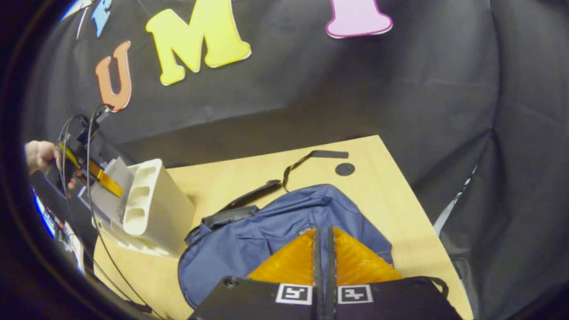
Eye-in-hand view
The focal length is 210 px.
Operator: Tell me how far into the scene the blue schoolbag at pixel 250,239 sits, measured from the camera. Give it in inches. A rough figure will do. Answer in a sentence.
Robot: In camera coordinates, the blue schoolbag at pixel 250,239 has a depth of 16 inches.
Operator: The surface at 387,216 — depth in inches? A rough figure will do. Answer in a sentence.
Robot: The camera's distance to the surface at 387,216 comes out to 16 inches.
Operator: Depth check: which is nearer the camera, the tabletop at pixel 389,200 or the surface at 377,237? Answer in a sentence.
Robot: The tabletop at pixel 389,200 and the surface at 377,237 differ in depth, and the closer of them is the surface at 377,237.
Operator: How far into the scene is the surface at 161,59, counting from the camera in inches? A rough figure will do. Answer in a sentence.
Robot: From where the picture was taken, the surface at 161,59 is about 22 inches away.
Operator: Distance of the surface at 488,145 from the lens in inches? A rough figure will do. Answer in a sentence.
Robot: The camera sees the surface at 488,145 at a depth of 19 inches.
